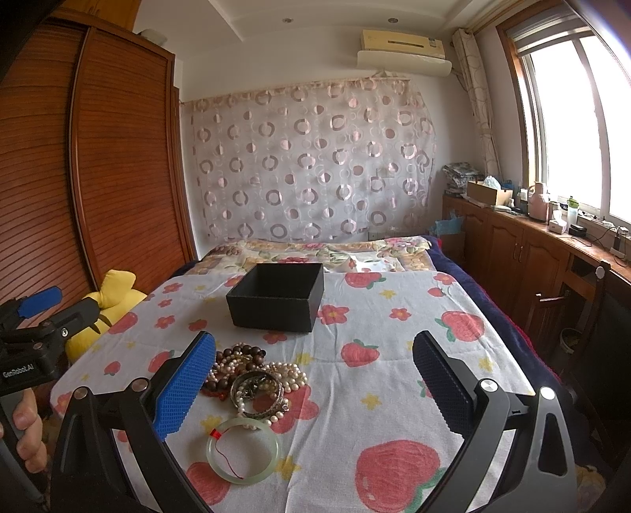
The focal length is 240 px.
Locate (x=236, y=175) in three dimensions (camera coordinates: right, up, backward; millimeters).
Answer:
(-716, 831, -2027)

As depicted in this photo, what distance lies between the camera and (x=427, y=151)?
6.002 feet

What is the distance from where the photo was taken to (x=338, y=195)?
2.07 m

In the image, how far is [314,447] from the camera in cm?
17.4

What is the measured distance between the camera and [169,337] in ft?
1.09

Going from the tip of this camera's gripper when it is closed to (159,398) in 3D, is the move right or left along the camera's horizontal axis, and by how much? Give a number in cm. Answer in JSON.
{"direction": "left", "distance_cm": 5.1}

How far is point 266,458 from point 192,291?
39.9 centimetres

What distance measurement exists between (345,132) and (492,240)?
1.44m

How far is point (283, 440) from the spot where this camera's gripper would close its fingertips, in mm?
140

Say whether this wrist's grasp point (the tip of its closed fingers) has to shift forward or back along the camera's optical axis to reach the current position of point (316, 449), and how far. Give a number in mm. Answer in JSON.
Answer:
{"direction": "forward", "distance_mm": 43}

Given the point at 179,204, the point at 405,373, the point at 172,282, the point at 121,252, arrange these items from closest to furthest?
the point at 405,373 < the point at 172,282 < the point at 121,252 < the point at 179,204

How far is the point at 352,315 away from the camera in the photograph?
36.7 centimetres

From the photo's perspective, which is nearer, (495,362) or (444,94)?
(495,362)

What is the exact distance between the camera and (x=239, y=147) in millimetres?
1925

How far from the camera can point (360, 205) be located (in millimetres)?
2090

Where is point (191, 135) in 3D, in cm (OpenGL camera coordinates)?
(-117.9, 125.0, -187.3)

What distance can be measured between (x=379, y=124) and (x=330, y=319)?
2001 mm

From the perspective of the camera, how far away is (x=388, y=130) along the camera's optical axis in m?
1.80

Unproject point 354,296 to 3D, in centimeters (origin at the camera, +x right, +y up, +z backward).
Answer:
(6.9, -5.3, -41.9)

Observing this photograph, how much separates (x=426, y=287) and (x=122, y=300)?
2.798ft

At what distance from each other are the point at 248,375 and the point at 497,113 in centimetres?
236.6

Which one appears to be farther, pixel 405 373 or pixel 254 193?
pixel 254 193

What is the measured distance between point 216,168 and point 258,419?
2259mm

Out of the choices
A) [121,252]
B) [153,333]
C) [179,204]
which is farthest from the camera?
[179,204]

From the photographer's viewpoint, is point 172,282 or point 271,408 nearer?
point 271,408

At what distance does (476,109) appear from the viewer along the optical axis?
4.528 ft

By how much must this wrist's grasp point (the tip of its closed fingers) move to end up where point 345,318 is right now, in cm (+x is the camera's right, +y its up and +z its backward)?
(4.6, -4.3, -23.2)
